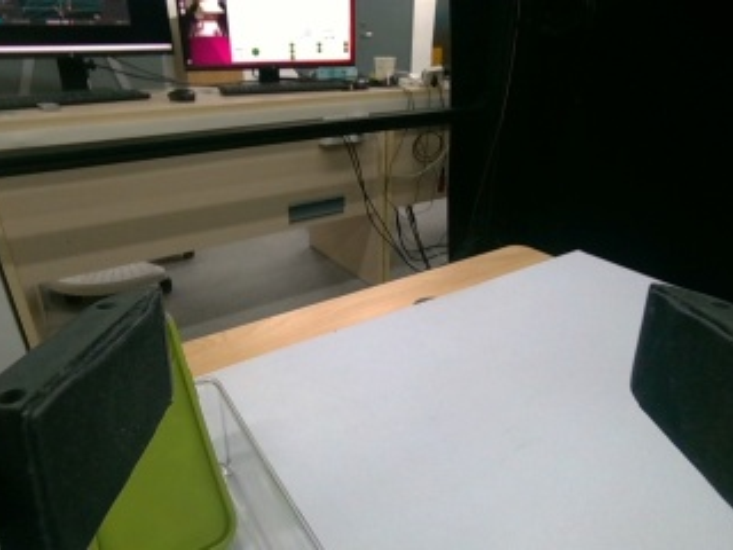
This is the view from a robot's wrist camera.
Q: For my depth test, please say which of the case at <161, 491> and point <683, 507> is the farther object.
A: Point <683, 507> is further.
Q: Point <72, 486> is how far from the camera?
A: Around 6.1 cm.
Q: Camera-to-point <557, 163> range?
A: I'd estimate 152.2 cm.
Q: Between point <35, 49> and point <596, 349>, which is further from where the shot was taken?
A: It would be point <35, 49>.
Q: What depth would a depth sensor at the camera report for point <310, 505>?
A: Looks like 32.1 cm.
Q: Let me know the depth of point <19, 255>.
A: 123.5 cm from the camera.
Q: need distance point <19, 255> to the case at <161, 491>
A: ~124.4 cm
